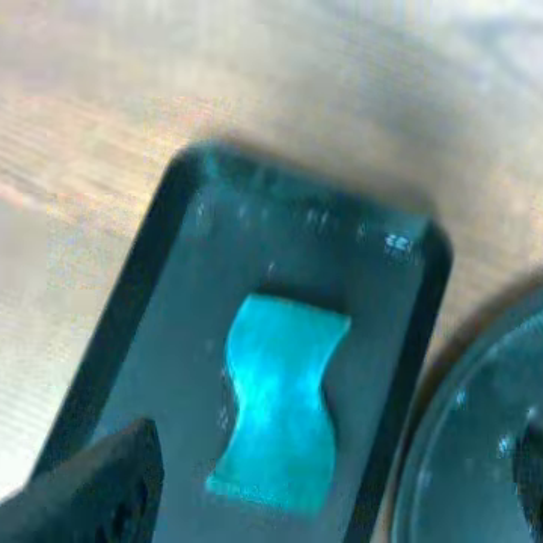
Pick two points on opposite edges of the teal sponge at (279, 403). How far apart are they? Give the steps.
Real size ≈ 11.7 cm
Edge pixels: (267, 504), (293, 301)
Apparent size = sqrt((293 - 267)^2 + (504 - 301)^2) = 205 px
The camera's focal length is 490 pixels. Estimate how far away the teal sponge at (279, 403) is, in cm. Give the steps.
Depth = focal length * real size / apparent size = 490 * 11.7 / 205 = 28.0 cm
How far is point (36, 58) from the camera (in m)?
0.35
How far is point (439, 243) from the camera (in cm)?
31.3
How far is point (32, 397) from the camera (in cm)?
30.4
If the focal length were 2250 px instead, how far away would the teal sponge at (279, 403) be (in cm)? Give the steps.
Depth = focal length * real size / apparent size = 2250 * 11.7 / 205 = 128.4 cm
